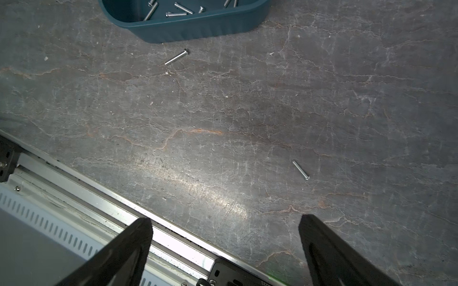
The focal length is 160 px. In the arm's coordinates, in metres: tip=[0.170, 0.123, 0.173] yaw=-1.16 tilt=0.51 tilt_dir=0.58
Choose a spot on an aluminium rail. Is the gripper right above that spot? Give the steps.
Aluminium rail: pixel (80, 177)
Spot straight below the gripper: (236, 176)
Offset right in the image ≈ -0.283 m
Offset up in the image ≈ -0.010 m
Image right, in the arm's axes = (cos(yaw), sin(yaw)) = (cos(-1.16), sin(-1.16)) = (0.399, -0.917)
Image up, in the arm's axes = (-sin(yaw), cos(yaw)) = (0.917, 0.399)
Move = offset right * image right + offset up * image up = -0.283 * (0.399, -0.917) + (-0.010) * (0.917, 0.399) = (-0.122, 0.256) m
New position = tip + move = (0.170, 0.123) + (-0.122, 0.256) = (0.048, 0.379) m
Length of the move = sqrt((-0.122)^2 + 0.256^2) = 0.284 m
Lined up (within 0.02 m)? 0.284 >= 0.02, so no
